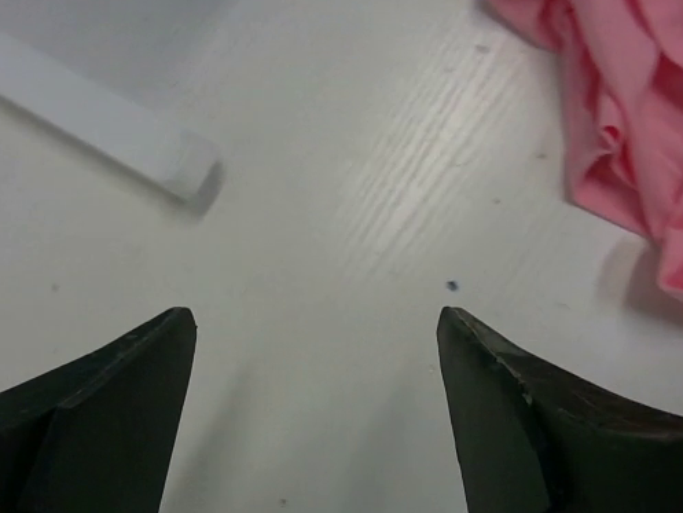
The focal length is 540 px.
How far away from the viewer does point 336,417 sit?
24.9cm

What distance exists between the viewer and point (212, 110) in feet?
0.885

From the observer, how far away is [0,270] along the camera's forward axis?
0.871 feet

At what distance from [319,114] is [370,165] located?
0.036 m

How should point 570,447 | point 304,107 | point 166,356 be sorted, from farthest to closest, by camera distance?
point 304,107
point 166,356
point 570,447

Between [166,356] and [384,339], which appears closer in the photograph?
[166,356]

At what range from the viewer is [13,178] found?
271 mm

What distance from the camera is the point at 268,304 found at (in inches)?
10.11

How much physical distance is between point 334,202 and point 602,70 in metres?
0.131

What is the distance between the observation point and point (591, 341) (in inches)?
9.74

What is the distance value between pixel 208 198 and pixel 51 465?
7.80 inches

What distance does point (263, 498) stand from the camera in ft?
0.808

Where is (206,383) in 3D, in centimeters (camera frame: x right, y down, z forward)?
(-6.4, 6.0, 25.4)

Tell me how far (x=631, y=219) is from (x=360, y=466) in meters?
0.171

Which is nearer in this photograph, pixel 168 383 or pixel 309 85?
pixel 168 383

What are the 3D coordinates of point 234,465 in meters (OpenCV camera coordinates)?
(-0.050, 0.098, 0.249)

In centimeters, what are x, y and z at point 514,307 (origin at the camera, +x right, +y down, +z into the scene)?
(8.1, 2.4, 25.1)

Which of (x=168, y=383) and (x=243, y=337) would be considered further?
(x=243, y=337)

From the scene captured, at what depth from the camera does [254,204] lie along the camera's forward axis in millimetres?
263

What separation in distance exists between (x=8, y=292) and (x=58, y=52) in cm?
12.7

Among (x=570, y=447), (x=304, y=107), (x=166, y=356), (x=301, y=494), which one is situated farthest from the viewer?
(x=304, y=107)

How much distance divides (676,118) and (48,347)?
31.3 cm

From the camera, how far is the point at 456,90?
26.5cm
